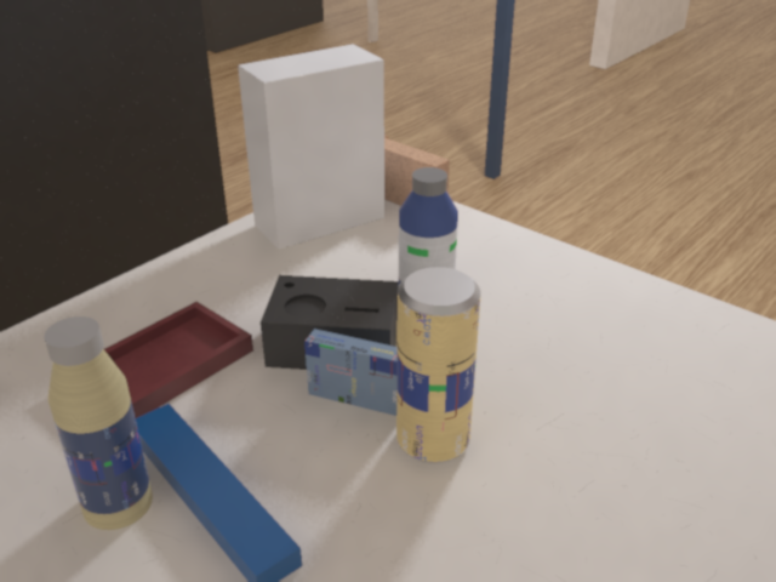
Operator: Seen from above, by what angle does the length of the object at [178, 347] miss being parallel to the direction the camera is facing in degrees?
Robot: 42
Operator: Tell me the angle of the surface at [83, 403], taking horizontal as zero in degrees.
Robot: 71
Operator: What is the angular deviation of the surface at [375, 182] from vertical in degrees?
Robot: 0
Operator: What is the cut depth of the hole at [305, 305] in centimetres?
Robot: 0.4
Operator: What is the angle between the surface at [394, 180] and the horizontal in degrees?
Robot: 90
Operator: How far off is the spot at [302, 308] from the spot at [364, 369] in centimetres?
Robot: 9.1
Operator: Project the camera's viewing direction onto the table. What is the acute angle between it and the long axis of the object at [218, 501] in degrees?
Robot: 40
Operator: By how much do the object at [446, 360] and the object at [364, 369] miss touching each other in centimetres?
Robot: 0.5
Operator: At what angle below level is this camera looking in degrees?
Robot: 34
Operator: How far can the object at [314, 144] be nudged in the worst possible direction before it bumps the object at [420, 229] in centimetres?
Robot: 11.1
